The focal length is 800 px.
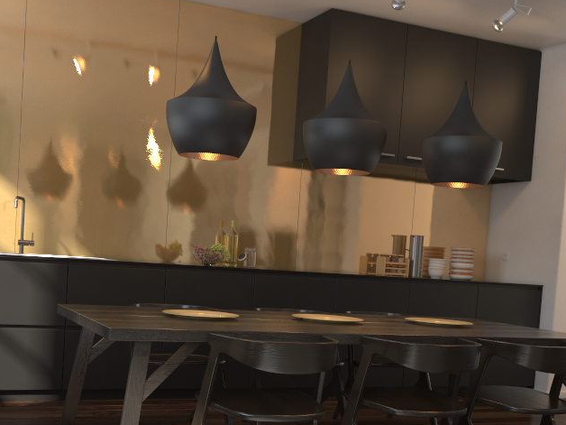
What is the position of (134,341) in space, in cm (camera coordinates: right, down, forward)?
(-57, 49, 299)

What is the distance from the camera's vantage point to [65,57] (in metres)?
5.56

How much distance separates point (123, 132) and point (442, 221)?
2.84m

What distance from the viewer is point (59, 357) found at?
479cm

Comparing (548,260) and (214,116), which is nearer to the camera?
(214,116)

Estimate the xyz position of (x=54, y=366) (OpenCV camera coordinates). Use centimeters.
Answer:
(-141, 94, 477)

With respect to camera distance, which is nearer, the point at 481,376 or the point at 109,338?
the point at 109,338

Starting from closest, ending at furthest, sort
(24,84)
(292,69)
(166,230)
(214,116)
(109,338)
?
1. (109,338)
2. (214,116)
3. (24,84)
4. (166,230)
5. (292,69)

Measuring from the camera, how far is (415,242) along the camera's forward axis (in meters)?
6.60

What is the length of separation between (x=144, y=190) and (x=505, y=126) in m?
2.95

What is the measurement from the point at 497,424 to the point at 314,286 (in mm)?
1515

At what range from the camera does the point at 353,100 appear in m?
3.91

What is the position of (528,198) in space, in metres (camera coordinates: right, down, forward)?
(2.02, -0.10, 6.73)

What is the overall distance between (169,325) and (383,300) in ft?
9.66

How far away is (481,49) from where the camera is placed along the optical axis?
21.4 feet

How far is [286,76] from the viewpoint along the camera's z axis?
630 cm

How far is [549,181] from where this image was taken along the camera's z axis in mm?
6544

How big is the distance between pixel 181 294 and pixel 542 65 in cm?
363

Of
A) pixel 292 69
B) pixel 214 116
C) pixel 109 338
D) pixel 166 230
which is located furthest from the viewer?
pixel 292 69

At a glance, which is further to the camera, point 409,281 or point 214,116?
point 409,281

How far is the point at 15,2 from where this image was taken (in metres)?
5.43

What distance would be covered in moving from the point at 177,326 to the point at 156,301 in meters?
2.00

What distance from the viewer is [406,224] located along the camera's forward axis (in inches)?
266
